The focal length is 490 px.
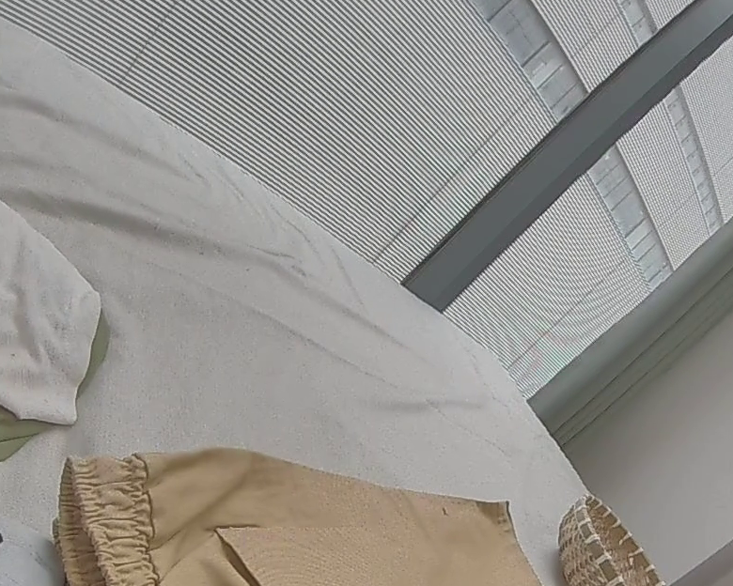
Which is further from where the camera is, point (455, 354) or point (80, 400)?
point (455, 354)

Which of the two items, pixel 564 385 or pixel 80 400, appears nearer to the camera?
pixel 80 400

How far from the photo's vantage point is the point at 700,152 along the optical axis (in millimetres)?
1567

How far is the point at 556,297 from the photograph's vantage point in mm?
1713

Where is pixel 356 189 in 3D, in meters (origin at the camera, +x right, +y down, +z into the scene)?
(-0.027, -0.286, 1.375)

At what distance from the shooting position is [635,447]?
1.822 meters

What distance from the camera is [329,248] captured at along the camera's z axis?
109.1cm

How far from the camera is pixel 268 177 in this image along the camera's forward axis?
1.259m

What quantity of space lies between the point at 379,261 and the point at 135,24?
0.894m

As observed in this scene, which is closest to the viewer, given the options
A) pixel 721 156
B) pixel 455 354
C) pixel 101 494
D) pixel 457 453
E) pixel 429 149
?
pixel 101 494

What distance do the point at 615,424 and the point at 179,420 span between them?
207.4 centimetres

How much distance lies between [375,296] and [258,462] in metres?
0.750

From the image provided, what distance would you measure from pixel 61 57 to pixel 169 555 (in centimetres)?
97.7

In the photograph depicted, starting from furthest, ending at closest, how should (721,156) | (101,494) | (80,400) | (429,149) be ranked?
1. (721,156)
2. (429,149)
3. (80,400)
4. (101,494)

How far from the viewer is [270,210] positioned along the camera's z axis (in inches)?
38.13

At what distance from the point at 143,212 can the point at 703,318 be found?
2.057m

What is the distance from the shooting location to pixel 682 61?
51.63 inches

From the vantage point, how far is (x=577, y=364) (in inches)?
69.80

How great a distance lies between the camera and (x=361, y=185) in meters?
1.375

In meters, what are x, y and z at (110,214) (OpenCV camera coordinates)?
(-0.242, -0.085, 0.451)

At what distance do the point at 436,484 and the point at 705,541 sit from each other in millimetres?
1755

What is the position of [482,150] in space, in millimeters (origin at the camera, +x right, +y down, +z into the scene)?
(333, -428, 1452)

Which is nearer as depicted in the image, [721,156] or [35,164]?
[35,164]
